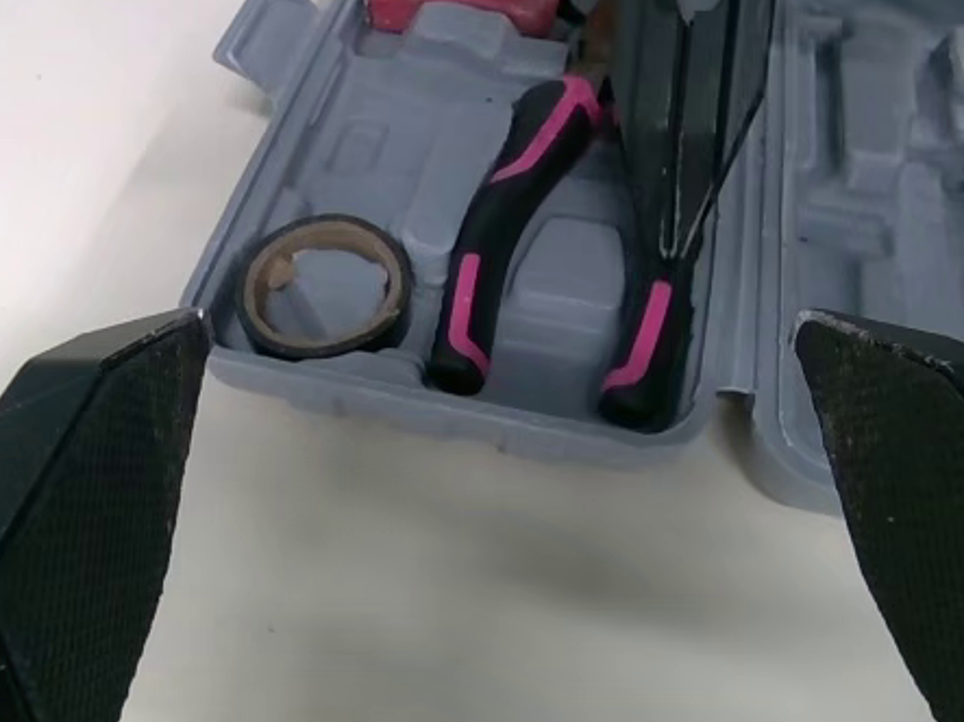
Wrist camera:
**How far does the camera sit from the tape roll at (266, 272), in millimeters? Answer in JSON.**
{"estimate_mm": 215}

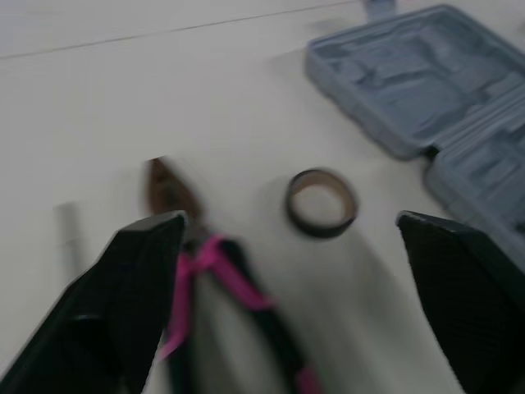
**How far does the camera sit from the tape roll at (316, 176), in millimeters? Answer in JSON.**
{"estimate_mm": 201}

